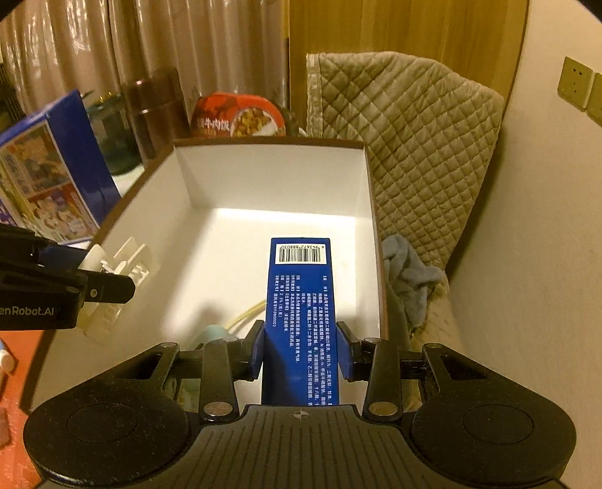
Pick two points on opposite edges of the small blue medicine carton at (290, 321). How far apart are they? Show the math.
True size ≈ 3.4 cm
Edge pixels: (265, 321), (335, 321)
Size in the image = 335 - 265 = 70 px
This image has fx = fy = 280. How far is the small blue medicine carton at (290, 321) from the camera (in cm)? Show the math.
Depth = focal length * true size / size in the image = 280 * 3.4 / 70 = 13.6 cm
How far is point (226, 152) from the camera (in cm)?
32.2
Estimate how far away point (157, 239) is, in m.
0.308
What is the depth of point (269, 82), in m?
1.179
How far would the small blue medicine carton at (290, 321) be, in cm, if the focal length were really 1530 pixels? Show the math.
Depth = focal length * true size / size in the image = 1530 * 3.4 / 70 = 74.3 cm
